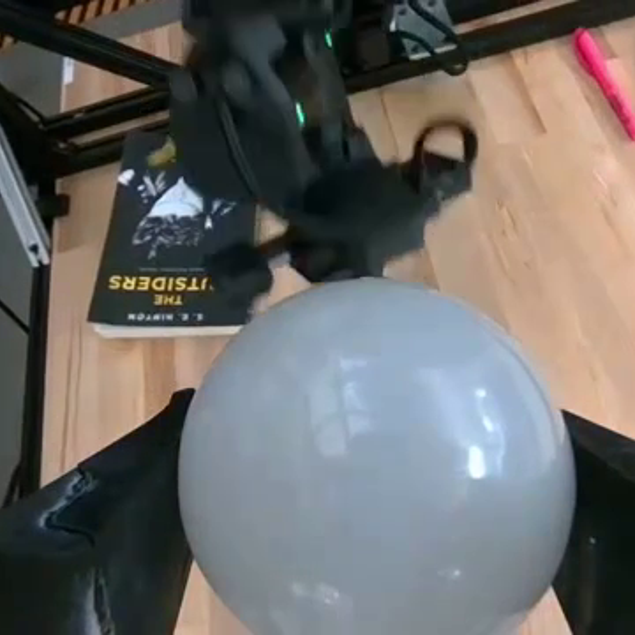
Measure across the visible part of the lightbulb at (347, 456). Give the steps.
Real size ≈ 5.5 cm
Endpoints: (180, 456), (570, 456)
Size in the image = 570 - 180 = 390 px
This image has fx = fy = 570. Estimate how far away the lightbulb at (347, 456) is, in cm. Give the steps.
Distance from the camera = focal length × real size / size in the image = 570 × 5.5 / 390 = 8.0 cm
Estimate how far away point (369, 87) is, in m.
0.576
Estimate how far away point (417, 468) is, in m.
0.076
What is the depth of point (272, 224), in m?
0.535
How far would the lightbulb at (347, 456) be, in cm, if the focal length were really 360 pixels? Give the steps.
Distance from the camera = focal length × real size / size in the image = 360 × 5.5 / 390 = 5.1 cm
